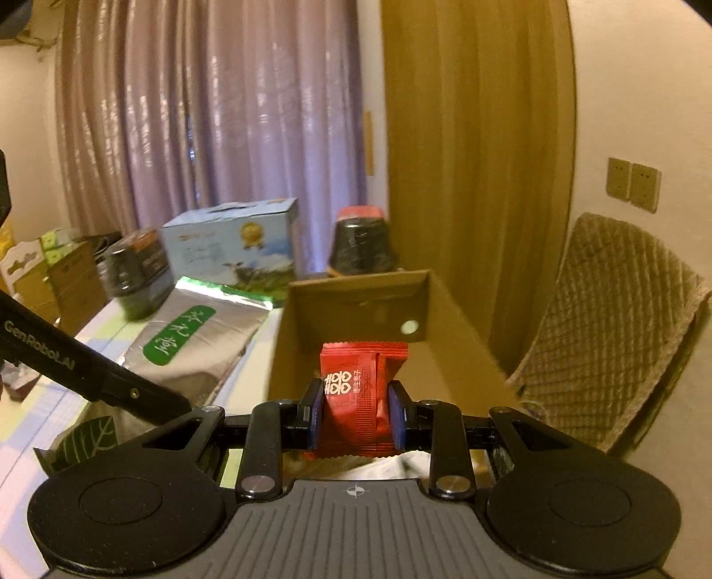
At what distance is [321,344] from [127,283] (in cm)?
45.6

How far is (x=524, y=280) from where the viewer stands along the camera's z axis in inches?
33.47

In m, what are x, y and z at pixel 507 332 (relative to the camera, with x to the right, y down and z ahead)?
(0.465, 0.075, 0.934)

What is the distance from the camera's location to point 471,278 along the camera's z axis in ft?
2.756

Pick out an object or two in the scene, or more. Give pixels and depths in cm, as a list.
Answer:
- box [356, 321]: 51.4 cm

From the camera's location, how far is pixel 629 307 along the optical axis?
48.2 cm

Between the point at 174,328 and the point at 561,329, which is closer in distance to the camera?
the point at 174,328

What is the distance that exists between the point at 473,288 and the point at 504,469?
84.5cm

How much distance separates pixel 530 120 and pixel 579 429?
28.80 inches

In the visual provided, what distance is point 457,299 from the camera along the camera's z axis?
2.858ft

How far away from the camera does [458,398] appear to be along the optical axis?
405 millimetres

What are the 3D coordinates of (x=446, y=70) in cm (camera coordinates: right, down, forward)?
(20.5, -52.5, 58.3)

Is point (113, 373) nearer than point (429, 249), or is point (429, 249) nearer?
point (113, 373)

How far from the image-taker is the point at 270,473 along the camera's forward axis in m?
0.061

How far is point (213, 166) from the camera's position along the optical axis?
55.03 inches

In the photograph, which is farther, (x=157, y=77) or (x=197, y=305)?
(x=157, y=77)

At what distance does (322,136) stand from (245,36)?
2.183 ft

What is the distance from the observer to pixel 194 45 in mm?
1074
